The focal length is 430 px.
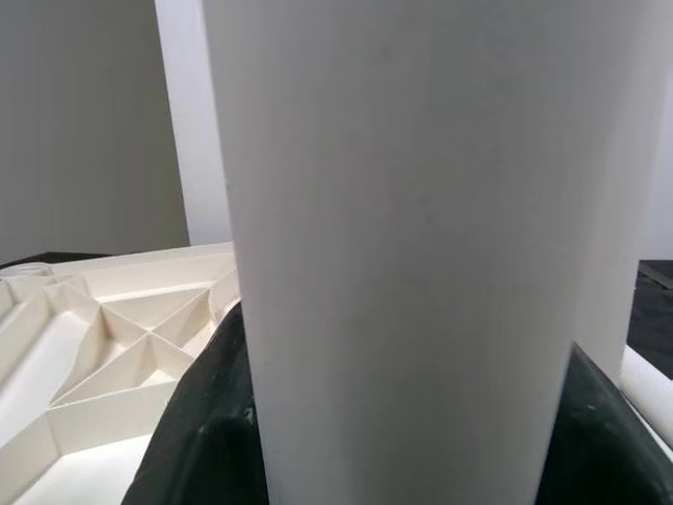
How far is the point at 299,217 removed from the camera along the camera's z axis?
5.5 cm

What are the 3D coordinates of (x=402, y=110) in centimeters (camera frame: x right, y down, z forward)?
(0.7, -1.5, 4.8)

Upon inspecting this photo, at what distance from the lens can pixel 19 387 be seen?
28.9cm

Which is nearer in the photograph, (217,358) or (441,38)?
(441,38)

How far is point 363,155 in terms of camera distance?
5.0cm

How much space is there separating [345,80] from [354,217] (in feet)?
0.052

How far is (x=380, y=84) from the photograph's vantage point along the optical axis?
0.155ft

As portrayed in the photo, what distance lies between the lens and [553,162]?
5.1 cm

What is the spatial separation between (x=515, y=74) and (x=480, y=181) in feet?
0.040

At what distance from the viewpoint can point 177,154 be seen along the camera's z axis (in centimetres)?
59.7

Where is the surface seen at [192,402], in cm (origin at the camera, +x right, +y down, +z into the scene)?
(-2.1, 2.2, 6.1)

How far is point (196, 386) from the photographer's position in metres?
0.063

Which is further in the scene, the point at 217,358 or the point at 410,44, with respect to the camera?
the point at 217,358

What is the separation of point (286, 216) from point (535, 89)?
3.3 cm

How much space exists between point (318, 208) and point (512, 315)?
29 mm

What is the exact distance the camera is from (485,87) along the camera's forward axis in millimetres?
47

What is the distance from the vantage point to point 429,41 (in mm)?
45

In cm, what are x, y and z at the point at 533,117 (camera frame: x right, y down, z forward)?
(2.2, -1.5, 4.8)
